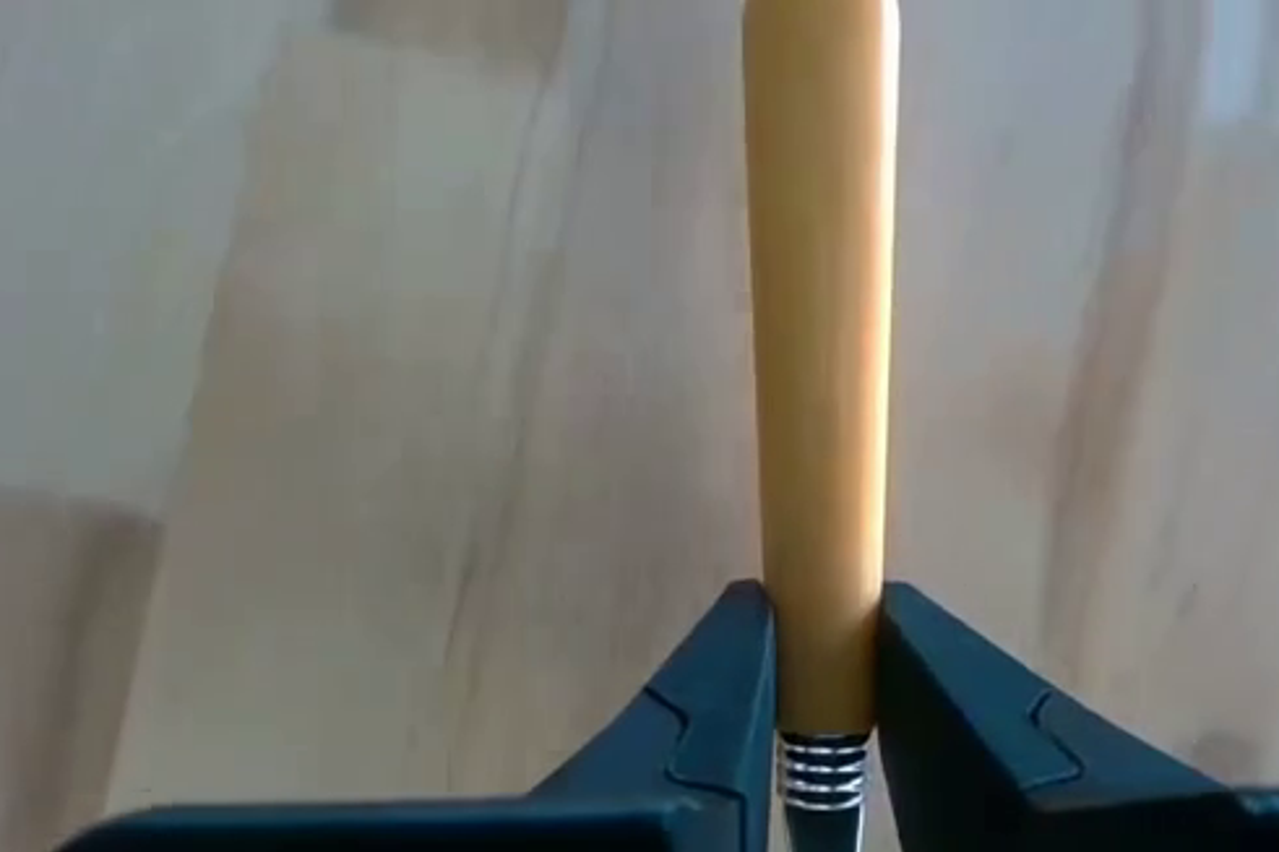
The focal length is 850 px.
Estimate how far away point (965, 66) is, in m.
0.127
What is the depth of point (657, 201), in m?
0.122
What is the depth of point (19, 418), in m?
0.112
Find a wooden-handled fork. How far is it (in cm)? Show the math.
Pixel: (816, 340)
Opposite edges: (759, 468), (884, 468)
Size in the image = 884 − 759 = 125 px
True size ≈ 1.6 cm
Distance = focal length × true size ÷ size in the image = 850 × 1.6 ÷ 125 = 10.9 cm
